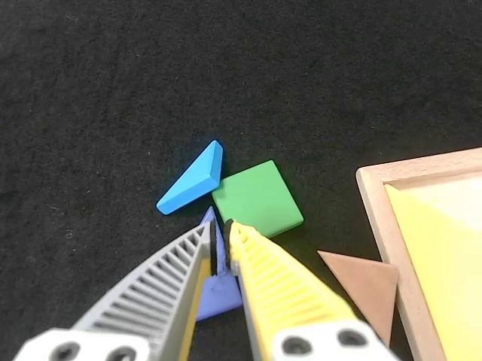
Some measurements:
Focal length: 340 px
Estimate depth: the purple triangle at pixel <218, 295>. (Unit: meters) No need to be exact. around 0.15m
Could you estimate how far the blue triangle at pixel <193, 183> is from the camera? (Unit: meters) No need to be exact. around 0.16m
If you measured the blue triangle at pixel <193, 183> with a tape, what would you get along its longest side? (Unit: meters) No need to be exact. around 0.04m
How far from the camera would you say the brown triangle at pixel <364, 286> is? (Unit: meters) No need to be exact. around 0.16m
